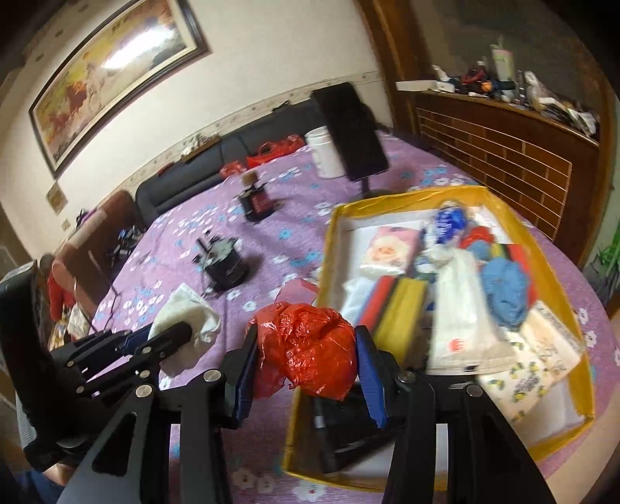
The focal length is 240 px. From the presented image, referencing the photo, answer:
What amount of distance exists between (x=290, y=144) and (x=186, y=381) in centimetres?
131.4

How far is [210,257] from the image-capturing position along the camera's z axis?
319 millimetres

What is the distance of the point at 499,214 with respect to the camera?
224 mm

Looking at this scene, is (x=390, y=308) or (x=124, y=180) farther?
(x=124, y=180)

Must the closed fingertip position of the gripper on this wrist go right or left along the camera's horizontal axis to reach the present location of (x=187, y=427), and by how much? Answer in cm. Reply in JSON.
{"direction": "left", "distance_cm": 3.5}

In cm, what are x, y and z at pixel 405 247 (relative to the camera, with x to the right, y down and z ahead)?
(10.7, -2.2, 24.2)

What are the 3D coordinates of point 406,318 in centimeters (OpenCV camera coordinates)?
(7.3, 3.7, 16.1)

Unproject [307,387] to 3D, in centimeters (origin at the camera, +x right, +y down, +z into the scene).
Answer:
(0.1, 5.2, 9.4)

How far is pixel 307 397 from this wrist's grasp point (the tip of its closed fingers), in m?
0.068

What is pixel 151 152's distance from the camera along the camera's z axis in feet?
4.738

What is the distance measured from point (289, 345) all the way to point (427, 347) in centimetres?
11.0

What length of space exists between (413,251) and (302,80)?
5.752ft

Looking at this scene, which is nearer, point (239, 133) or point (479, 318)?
point (479, 318)

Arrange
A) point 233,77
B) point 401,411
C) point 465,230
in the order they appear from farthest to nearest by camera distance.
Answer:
1. point 233,77
2. point 465,230
3. point 401,411

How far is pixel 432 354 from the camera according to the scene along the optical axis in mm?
131

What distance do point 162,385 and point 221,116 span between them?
5.861ft

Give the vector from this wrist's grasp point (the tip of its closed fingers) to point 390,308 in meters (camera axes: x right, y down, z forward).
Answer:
(0.064, -0.005, 0.045)

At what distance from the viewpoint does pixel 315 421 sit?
0.500 feet

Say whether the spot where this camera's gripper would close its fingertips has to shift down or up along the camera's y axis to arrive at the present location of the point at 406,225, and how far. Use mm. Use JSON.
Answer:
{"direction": "up", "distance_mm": 96}

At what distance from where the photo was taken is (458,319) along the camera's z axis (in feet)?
0.446

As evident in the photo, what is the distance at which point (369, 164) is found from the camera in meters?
0.328

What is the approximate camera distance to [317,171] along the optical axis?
551 millimetres

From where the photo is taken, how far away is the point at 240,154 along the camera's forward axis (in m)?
1.384

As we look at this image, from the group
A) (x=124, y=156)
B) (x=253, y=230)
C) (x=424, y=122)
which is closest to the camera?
(x=253, y=230)

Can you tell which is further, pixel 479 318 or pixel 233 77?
pixel 233 77

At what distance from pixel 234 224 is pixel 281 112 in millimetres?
1329

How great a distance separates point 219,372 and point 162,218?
86.7 cm
